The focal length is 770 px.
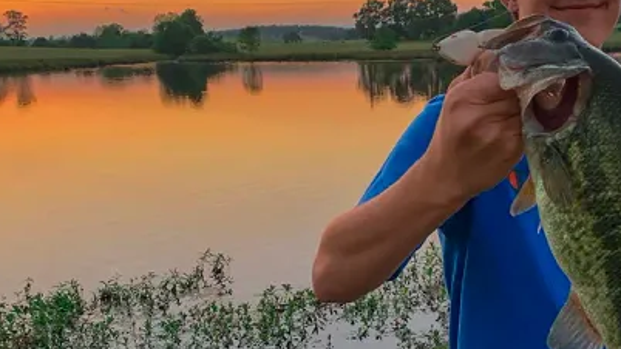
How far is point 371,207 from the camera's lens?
1675 millimetres

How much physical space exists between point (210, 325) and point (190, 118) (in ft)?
78.1

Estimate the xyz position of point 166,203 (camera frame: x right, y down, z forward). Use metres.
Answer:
(-3.30, 0.68, 18.14)

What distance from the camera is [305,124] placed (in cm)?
3086

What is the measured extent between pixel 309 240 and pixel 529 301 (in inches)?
505

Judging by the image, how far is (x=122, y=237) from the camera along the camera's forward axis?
15.2 meters

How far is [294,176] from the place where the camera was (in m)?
20.5

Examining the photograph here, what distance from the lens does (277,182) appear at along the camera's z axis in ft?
65.2

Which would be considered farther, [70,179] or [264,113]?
[264,113]

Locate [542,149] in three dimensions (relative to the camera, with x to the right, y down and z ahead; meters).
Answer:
(0.45, -0.05, 1.45)

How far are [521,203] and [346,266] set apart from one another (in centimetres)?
41

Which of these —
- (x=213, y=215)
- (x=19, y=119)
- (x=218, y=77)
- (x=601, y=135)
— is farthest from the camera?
(x=218, y=77)

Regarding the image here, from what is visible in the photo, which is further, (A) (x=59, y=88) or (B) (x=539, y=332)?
(A) (x=59, y=88)

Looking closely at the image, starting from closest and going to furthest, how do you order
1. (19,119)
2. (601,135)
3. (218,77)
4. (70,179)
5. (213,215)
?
(601,135) < (213,215) < (70,179) < (19,119) < (218,77)

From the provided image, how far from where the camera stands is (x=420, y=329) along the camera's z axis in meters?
9.90

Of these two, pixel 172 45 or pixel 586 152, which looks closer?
pixel 586 152

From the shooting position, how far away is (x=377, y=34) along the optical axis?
54577 mm

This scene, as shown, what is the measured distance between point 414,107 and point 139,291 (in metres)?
24.3

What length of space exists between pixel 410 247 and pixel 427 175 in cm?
19

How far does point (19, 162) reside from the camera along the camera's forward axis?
2391 centimetres

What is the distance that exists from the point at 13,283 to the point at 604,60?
12.5 metres

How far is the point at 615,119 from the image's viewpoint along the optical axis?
1.45 m

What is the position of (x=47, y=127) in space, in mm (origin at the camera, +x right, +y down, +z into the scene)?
(-10331, -1815, 31700)
